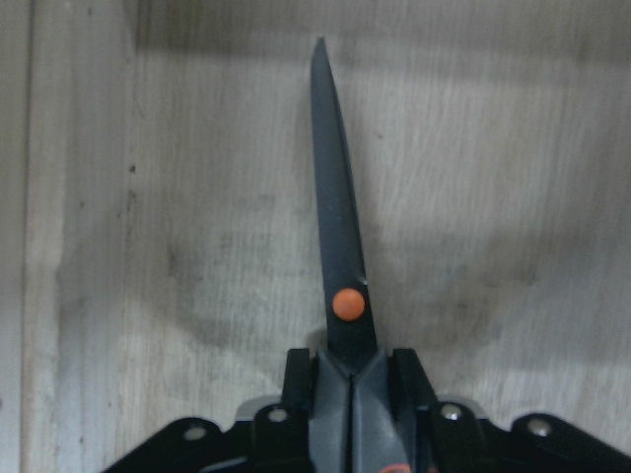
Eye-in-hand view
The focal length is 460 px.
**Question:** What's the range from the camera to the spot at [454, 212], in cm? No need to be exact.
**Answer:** The depth is 14 cm.

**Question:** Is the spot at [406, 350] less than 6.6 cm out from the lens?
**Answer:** No

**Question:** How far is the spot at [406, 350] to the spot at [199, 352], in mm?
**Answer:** Roughly 68 mm.

